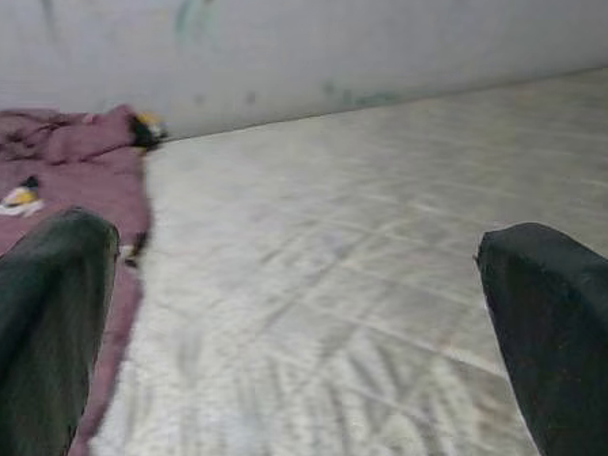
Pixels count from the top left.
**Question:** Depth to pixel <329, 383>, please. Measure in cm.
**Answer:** Along the camera's viewing axis, pixel <329, 383> is 59.0 centimetres out.

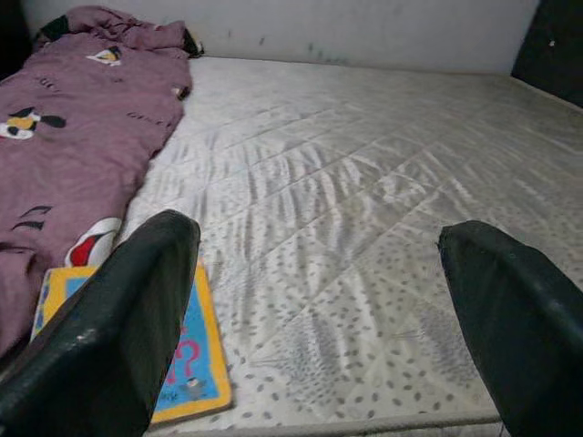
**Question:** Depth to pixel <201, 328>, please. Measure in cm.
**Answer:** Along the camera's viewing axis, pixel <201, 328> is 37.8 centimetres out.

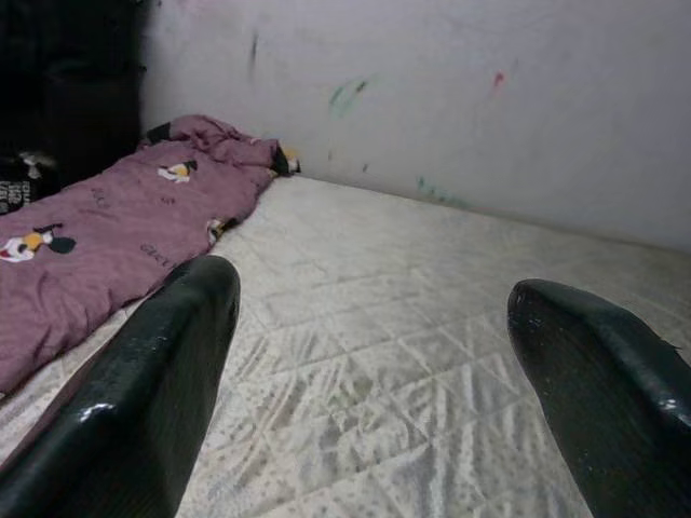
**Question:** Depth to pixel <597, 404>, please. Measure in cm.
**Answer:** Along the camera's viewing axis, pixel <597, 404> is 7.0 centimetres out.

